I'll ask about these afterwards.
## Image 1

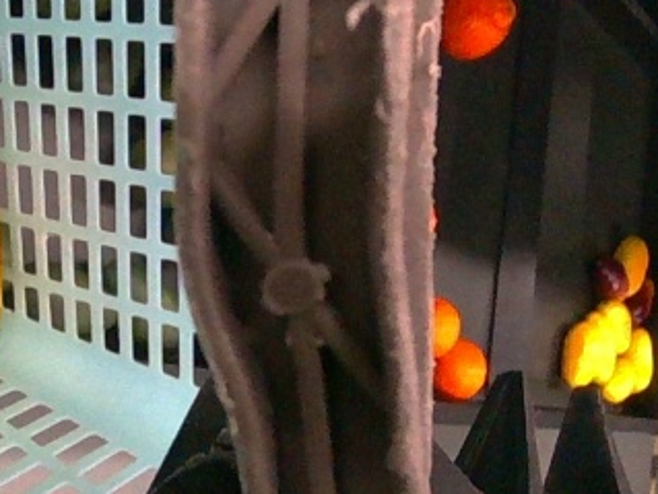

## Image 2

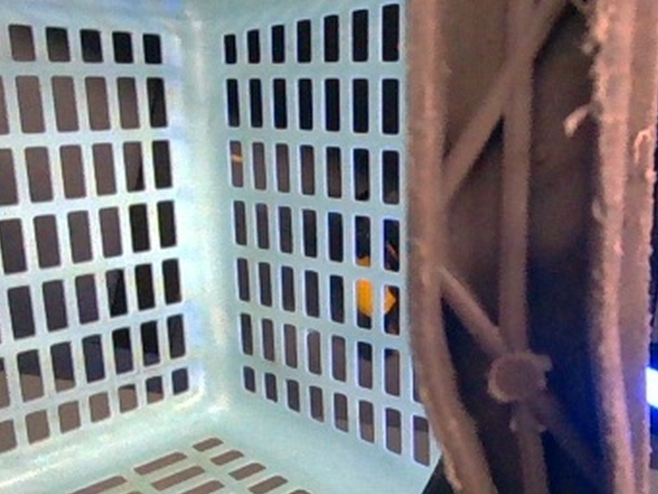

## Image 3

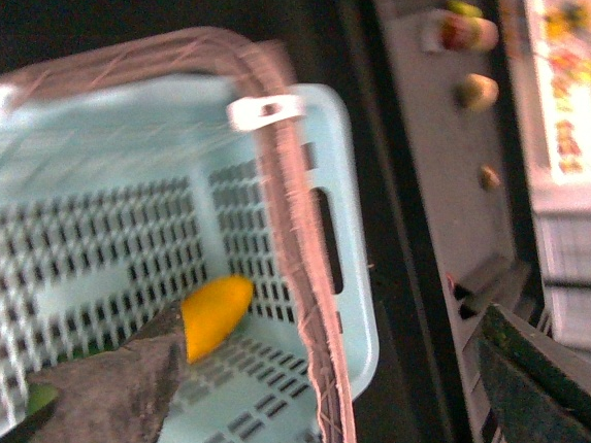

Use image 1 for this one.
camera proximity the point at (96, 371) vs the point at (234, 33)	the point at (234, 33)
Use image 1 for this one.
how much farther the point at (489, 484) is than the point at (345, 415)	0.268m
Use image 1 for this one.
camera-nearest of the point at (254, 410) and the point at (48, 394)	the point at (254, 410)
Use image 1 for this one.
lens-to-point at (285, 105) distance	0.069m
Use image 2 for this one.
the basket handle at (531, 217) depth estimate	0.072m
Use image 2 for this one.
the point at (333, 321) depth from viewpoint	0.338m
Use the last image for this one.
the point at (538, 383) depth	0.080m
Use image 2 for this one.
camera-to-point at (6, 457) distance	0.332m
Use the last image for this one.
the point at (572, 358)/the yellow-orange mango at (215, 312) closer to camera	the point at (572, 358)
